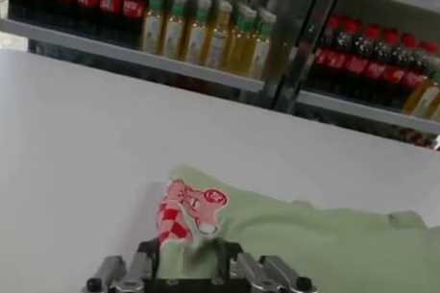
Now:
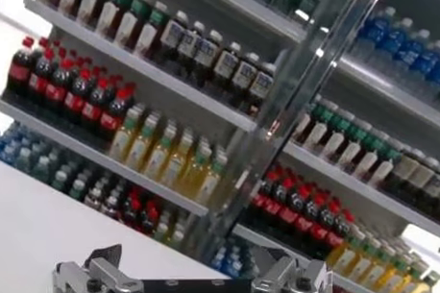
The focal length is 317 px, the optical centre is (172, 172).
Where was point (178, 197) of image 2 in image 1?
[228, 77]
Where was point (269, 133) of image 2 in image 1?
out of view
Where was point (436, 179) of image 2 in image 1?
out of view
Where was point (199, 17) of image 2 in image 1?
out of view
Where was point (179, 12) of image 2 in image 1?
out of view
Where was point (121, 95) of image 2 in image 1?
out of view
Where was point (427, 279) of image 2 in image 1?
out of view
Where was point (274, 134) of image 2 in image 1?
out of view
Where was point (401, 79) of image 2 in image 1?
out of view
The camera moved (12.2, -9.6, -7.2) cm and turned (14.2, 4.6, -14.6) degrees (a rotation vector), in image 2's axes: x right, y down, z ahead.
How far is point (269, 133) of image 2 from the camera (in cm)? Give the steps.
In image 1: out of view, so can't triangulate
Estimated depth ≈ 100.9 cm
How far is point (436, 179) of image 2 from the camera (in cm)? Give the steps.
In image 1: out of view, so can't triangulate
Estimated depth ≈ 117.5 cm
